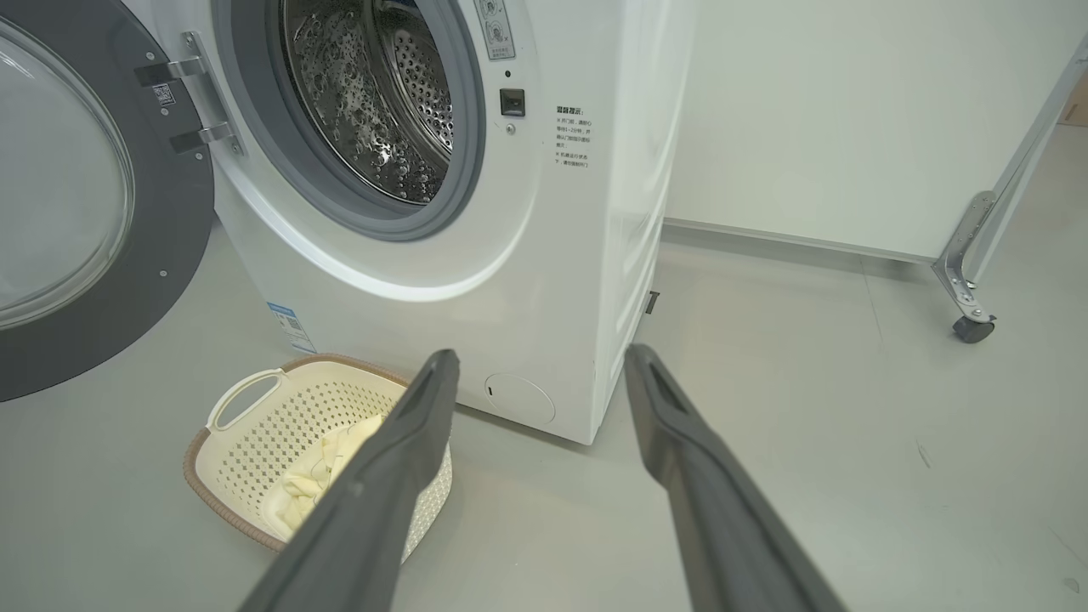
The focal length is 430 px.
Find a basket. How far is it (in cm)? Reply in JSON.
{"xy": [334, 389], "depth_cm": 61.5}
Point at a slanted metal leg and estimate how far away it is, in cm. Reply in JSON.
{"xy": [949, 262], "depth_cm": 84.8}
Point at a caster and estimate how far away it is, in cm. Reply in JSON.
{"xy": [972, 330], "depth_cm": 75.0}
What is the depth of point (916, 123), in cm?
74.1
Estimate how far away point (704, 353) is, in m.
0.772
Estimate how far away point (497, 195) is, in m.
0.415
